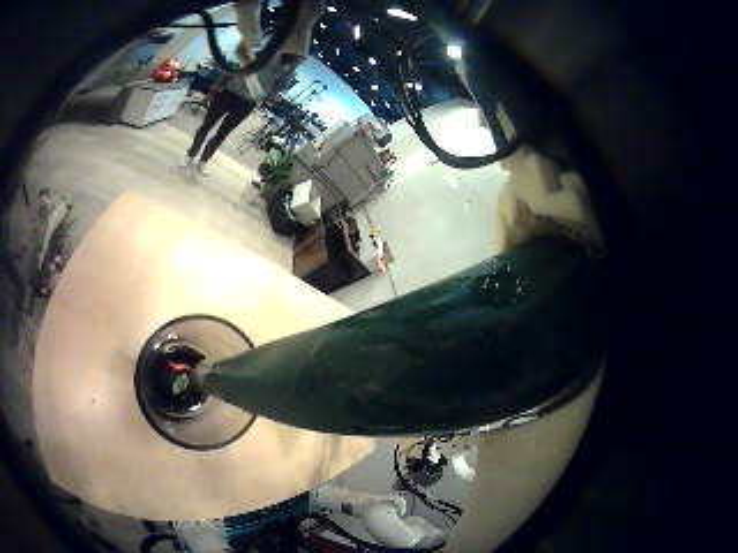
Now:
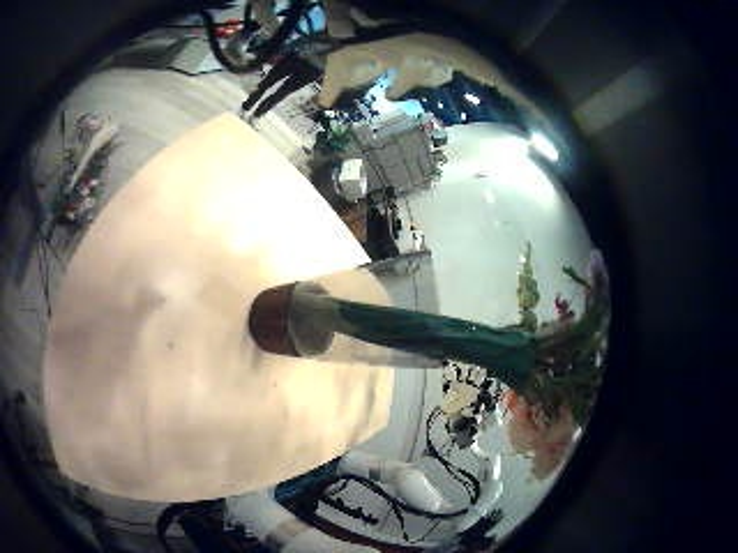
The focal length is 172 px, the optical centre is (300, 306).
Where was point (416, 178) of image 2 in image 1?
[369, 184]
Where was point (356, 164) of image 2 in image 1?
[304, 187]
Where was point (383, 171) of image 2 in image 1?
[336, 186]
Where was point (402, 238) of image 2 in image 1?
[363, 249]
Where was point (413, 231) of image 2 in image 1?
[374, 239]
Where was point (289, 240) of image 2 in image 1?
[182, 299]
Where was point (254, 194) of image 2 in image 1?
[144, 266]
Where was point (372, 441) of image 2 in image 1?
[374, 462]
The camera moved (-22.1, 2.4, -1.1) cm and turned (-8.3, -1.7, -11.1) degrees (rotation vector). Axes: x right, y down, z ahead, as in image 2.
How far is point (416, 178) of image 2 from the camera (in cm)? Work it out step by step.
Same point in image 1: (369, 184)
Lens distortion: too large to triangulate
Depth ≈ 152.5 cm
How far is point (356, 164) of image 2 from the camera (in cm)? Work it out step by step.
Same point in image 1: (304, 187)
Lens distortion: too large to triangulate
Depth ≈ 143.8 cm
